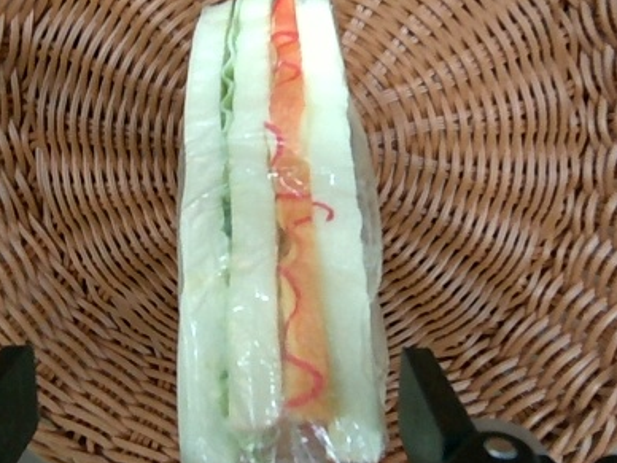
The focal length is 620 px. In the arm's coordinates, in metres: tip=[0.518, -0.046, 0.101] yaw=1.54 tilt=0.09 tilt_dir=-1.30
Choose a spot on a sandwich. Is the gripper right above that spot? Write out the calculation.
Sandwich: pixel (274, 245)
Where the gripper would land: (222, 357)
Error right in the image ~ 0.014 m
Error up in the image ~ 0.029 m
Image right, in the arm's axes = (cos(yaw), sin(yaw)) = (cos(1.54), sin(1.54)) = (0.031, 1.000)
Image up, in the arm's axes = (-sin(yaw), cos(yaw)) = (-1.000, 0.031)
Move = error right * image right + error up * image up = 0.014 * (0.031, 1.000) + 0.029 * (-1.000, 0.031) = (-0.029, 0.015) m
Goal = tip + move = (0.518, -0.046) + (-0.029, 0.015) = (0.489, -0.031) m
Distance to move = sqrt((-0.029)**2 + 0.015**2) = 0.033 m
Lined up (within 0.02 m)? 0.033 >= 0.02, so no
